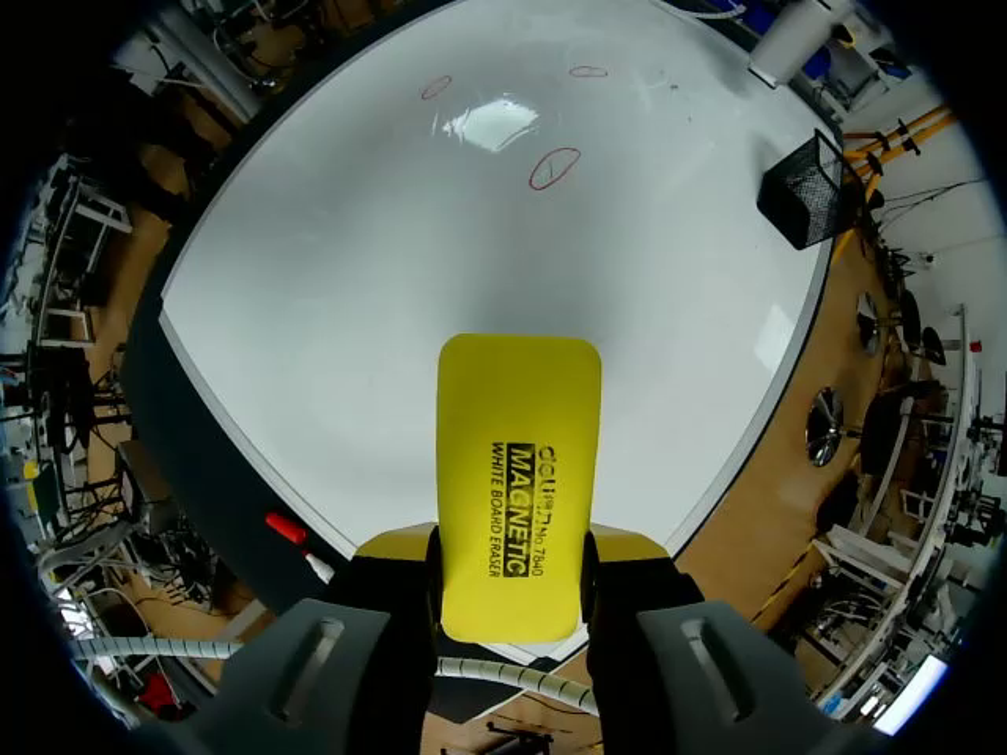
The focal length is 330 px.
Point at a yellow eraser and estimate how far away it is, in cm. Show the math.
Location: (520, 397)
Endpoints: (438, 489), (592, 489)
Apparent size = 592 - 438 = 154 px
Real size ≈ 4.3 cm
Depth = focal length * real size / apparent size = 330 * 4.3 / 154 = 9.2 cm
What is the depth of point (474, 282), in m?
0.222
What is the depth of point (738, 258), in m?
0.224
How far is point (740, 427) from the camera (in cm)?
22.7
